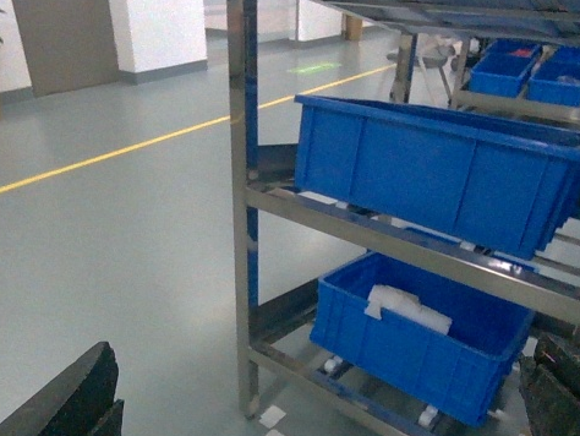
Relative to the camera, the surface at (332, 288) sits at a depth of 109.9 cm.
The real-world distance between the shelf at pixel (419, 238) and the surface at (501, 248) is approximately 12.1 cm.
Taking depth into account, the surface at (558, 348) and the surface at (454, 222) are 72.4 cm apart.
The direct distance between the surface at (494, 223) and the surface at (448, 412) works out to 45.3 cm.
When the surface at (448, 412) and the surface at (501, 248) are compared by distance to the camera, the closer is the surface at (501, 248).
